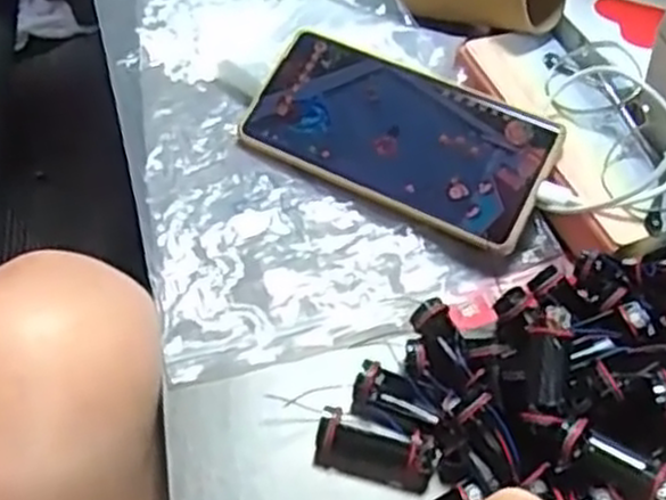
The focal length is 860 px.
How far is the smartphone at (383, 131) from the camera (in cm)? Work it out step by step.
Edges: (265, 83), (535, 203)
Physical size across the line of sight ≈ 15.6 cm
Apparent size = √((535 − 265)² + (203 − 83)²) = 295 px
Distance = focal length × physical size ÷ apparent size = 860 × 15.6 ÷ 295 = 45.5 cm
